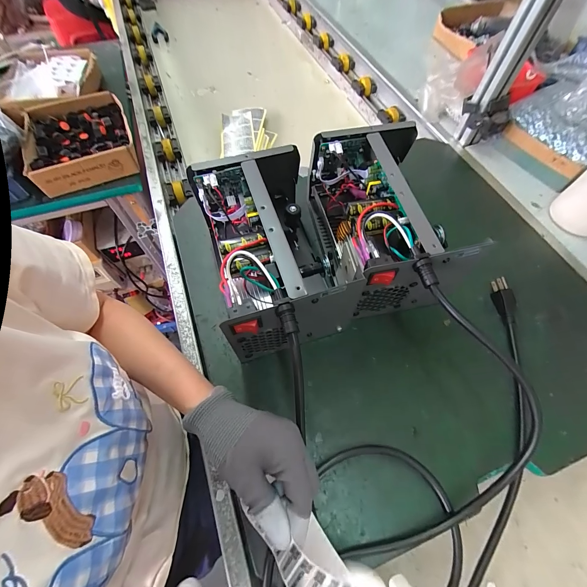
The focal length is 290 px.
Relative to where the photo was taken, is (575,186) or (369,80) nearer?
(575,186)

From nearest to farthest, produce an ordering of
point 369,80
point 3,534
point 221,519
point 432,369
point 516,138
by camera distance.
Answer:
point 3,534, point 221,519, point 432,369, point 516,138, point 369,80

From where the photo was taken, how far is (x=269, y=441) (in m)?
0.242

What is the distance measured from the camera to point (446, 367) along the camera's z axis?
39.8 cm

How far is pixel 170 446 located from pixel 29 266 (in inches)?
11.26

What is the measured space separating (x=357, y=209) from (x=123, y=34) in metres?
1.013

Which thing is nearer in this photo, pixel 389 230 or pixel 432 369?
pixel 389 230

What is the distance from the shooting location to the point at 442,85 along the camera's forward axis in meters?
0.613

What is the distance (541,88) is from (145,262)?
1.062m

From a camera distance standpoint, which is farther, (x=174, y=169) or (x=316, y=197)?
(x=174, y=169)

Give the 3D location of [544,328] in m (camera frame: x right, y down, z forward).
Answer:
(0.370, 0.052, 0.428)

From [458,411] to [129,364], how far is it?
0.399m

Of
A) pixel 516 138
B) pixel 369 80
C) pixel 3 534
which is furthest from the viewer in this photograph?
pixel 369 80

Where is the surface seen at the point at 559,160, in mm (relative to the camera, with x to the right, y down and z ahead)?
(496, -249, 543)

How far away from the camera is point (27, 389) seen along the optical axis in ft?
0.663

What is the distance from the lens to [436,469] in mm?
344

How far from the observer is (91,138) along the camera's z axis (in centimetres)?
61.2

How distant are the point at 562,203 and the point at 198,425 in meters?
0.679

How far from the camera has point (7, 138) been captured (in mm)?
520

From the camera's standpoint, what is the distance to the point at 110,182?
576mm

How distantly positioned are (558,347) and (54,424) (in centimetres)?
59.1

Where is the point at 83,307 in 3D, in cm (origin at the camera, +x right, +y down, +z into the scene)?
(-21.7, 1.4, 29.9)

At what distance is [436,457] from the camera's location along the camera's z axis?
350mm
